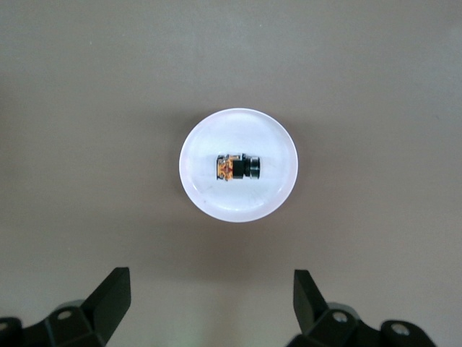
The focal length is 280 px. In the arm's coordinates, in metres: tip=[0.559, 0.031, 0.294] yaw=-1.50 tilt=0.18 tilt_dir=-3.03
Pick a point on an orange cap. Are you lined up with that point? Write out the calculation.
Orange cap: at (237, 168)
Going straight down, the gripper lands at: (222, 161)
Gap right in the picture ≈ 0.021 m
Gap up in the picture ≈ -0.010 m
Picture right, in the arm's axes = (cos(yaw), sin(yaw)) = (cos(-1.50), sin(-1.50)) = (0.071, -0.997)
Picture up, in the arm's axes = (-sin(yaw), cos(yaw)) = (0.997, 0.071)
Move = gap right · picture right + gap up · picture up = 0.021 · (0.071, -0.997) + (-0.010) · (0.997, 0.071) = (-0.008, -0.022) m
Target = tip + move = (0.559, 0.031) + (-0.008, -0.022) = (0.551, 0.009) m
Length of the move = √((-0.008)² + (-0.022)²) = 0.023 m
Lined up (within 0.02 m)? 0.023 ≥ 0.02, so no
